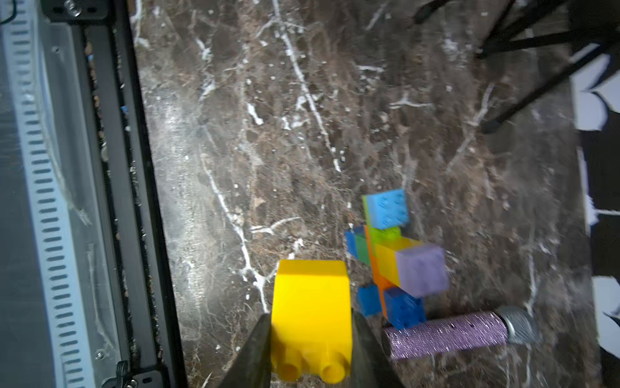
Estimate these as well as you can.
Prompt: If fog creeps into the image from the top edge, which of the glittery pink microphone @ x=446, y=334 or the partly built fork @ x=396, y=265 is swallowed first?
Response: the partly built fork

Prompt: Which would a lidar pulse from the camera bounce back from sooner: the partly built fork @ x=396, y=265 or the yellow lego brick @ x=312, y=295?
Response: the yellow lego brick

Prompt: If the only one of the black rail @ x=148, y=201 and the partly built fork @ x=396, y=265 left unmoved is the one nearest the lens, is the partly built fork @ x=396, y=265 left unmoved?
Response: yes

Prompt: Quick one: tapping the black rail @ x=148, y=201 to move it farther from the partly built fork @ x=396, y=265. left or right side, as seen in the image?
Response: right

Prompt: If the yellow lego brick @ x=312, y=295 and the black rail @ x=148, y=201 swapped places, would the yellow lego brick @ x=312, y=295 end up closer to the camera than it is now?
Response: no

